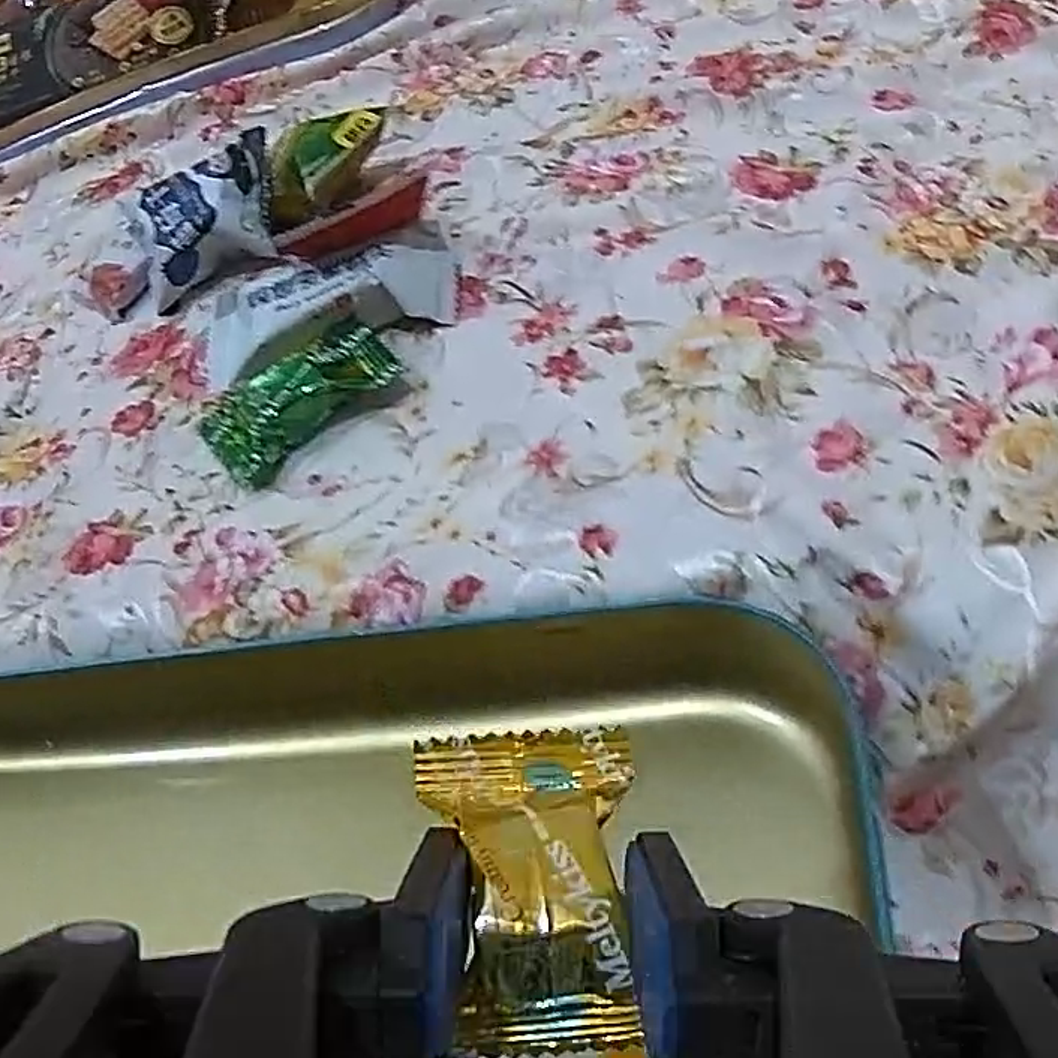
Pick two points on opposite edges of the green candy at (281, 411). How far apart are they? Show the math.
Actual size ≈ 5.8 cm
Edges: (219, 458), (380, 337)
Size in pixels = √((380 - 219)² + (458 - 337)²) = 201 px
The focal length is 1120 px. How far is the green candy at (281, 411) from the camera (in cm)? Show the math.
Depth = focal length · actual size / size in pixels = 1120 · 5.8 / 201 = 32.3 cm
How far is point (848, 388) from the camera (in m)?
0.279
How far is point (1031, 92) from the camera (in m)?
0.338
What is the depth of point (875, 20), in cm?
38.4
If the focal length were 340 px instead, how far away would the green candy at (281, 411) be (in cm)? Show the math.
Depth = focal length · actual size / size in pixels = 340 · 5.8 / 201 = 9.8 cm
